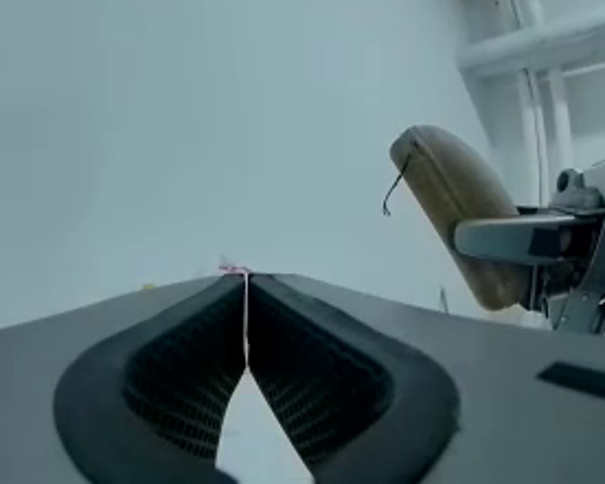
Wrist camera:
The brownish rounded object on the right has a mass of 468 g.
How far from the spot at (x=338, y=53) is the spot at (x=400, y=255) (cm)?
The real-world distance between the spot at (x=400, y=255) and the spot at (x=338, y=53) is approximately 82.9 cm.
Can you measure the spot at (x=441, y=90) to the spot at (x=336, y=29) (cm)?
The spot at (x=441, y=90) and the spot at (x=336, y=29) are 87.1 cm apart.
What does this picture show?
It shows a gripper's two dark ridged fingers in front of a pale wall, with a brownish rounded object attached to metal hardware on the right and pipes in the upper right corner.
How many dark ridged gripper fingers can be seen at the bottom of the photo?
Two
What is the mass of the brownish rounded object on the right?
Its mass is 468 g.
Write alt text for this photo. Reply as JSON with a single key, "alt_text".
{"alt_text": "View from a gripper toward a pale wall, with a brownish padded object on a metal mount at the right and white pipes behind it."}
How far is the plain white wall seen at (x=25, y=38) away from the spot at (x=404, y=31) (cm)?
The 3D distance between the plain white wall seen at (x=25, y=38) and the spot at (x=404, y=31) comes to 154.3 cm.
